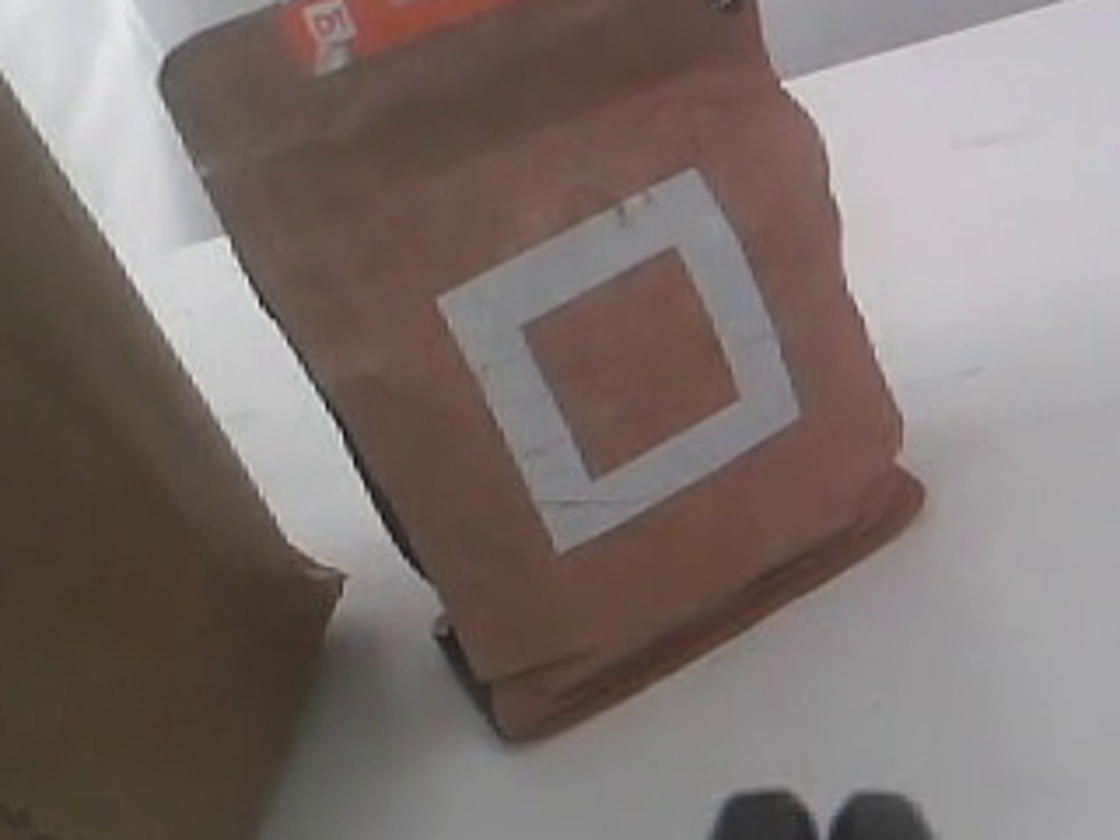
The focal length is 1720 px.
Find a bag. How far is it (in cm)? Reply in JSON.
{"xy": [516, 173], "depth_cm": 37.9}
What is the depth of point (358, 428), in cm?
37.6
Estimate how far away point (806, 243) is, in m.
0.410
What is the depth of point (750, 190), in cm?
40.0
